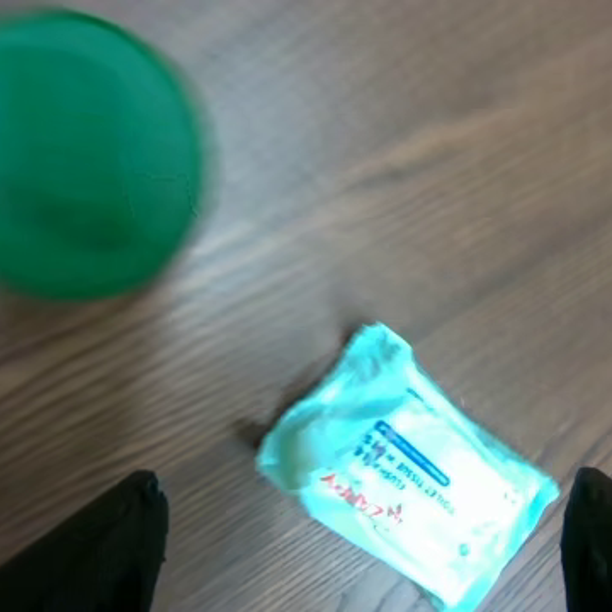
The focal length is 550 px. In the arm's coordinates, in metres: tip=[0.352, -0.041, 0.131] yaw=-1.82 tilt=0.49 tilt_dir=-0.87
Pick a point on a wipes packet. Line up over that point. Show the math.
Wipes packet: at (396, 473)
Going straight down, the gripper lands at: (236, 369)
Offset right in the image ≈ 0.061 m
Offset up in the image ≈ -0.040 m
Image right, in the arm's axes = (cos(yaw), sin(yaw)) = (cos(-1.82), sin(-1.82)) = (-0.247, -0.969)
Image up, in the arm's axes = (-sin(yaw), cos(yaw)) = (0.969, -0.247)
Move = offset right × image right + offset up × image up = 0.061 × (-0.247, -0.969) + (-0.040) × (0.969, -0.247) = (-0.054, -0.049) m
Goal = tip + move = (0.352, -0.041) + (-0.054, -0.049) = (0.298, -0.090) m
Length of the move = √((-0.054)² + (-0.049)²) = 0.073 m
Already lined up (within 0.02 m)? 0.073 ≥ 0.02, so no
